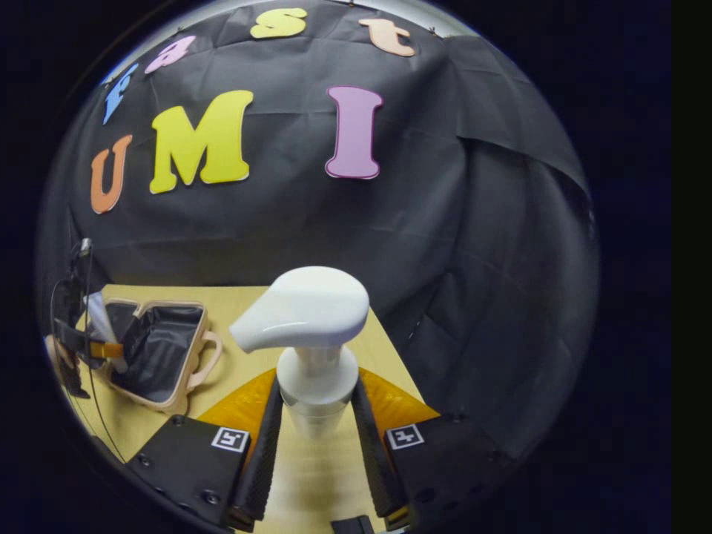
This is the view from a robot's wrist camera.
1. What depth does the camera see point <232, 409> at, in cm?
That's 7.8 cm.
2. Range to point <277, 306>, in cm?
Point <277, 306> sits about 7.9 cm away.
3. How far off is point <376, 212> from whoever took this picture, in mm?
Depth: 763 mm.
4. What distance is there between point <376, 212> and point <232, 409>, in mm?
I'd say 745 mm.
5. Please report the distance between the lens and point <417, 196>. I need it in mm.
Point <417, 196> sits about 788 mm away.
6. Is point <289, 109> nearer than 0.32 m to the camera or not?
No.
